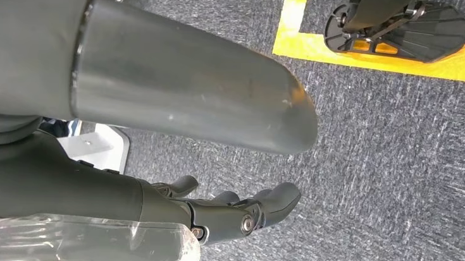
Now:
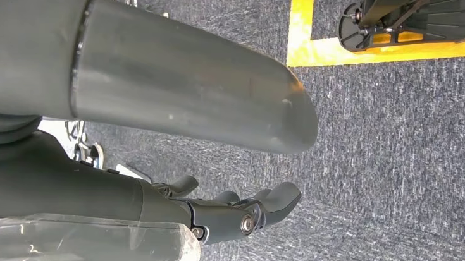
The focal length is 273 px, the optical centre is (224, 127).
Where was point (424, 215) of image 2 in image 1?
[364, 209]
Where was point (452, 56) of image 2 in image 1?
[418, 74]
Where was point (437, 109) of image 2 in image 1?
[395, 120]
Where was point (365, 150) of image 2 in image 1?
[328, 146]
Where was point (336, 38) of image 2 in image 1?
[322, 36]
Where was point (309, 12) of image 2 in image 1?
[302, 4]
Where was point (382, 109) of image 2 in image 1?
[349, 111]
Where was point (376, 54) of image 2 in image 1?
[354, 59]
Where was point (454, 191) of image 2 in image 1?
[393, 193]
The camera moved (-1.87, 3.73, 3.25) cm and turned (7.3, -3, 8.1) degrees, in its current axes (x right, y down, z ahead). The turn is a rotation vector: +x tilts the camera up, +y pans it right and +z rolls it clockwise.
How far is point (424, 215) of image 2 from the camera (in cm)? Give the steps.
In image 1: (364, 209)
Lens distortion: small
Corrected for the turn = (364, 209) rotated by (-7.3, 3, -8.1) degrees = (403, 228)
Parallax in x = 403 − 424 = -21 px
Pixels from centre = 403 − 224 = 179 px
Depth = (focal length × move right − pixels from centre × move ahead) ÷ parallax = (273 × (-1.87) − 179 × 3.25) ÷ (-21) = (-510.51 − 581.75) ÷ (-21) = -1092.26 ÷ (-21) = 52.0 cm
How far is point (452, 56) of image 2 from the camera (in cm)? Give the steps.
In image 1: (418, 74)
Lens distortion: small
Corrected for the turn = (418, 74) rotated by (-7.3, 3, -8.1) degrees = (428, 80)
Parallax in x = 428 − 452 = -24 px
Pixels from centre = 428 − 224 = 204 px
Depth = (focal length × move right − pixels from centre × move ahead) ÷ parallax = (273 × (-1.87) − 204 × 3.25) ÷ (-24) = (-510.51 − 663) ÷ (-24) = -1173.51 ÷ (-24) = 48.9 cm
